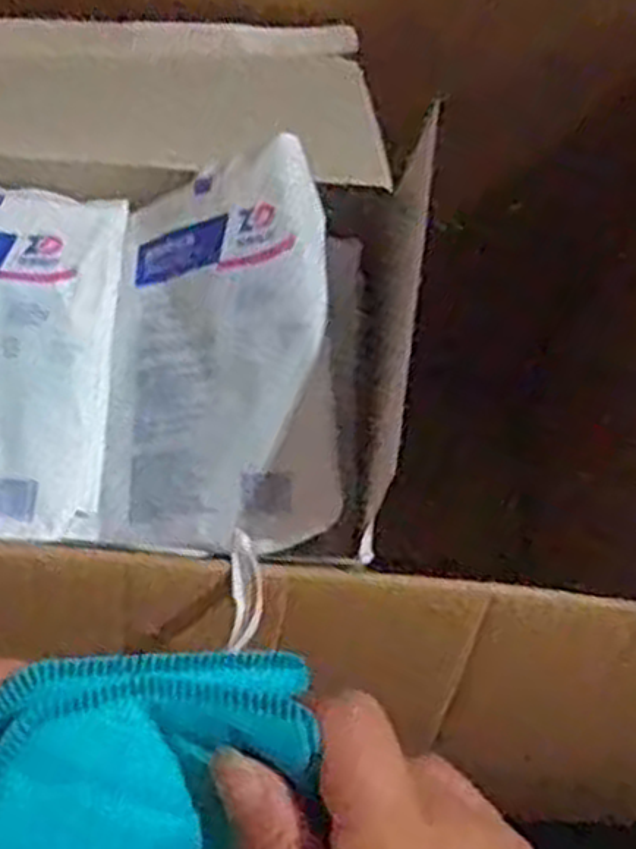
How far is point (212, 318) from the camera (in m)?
0.513
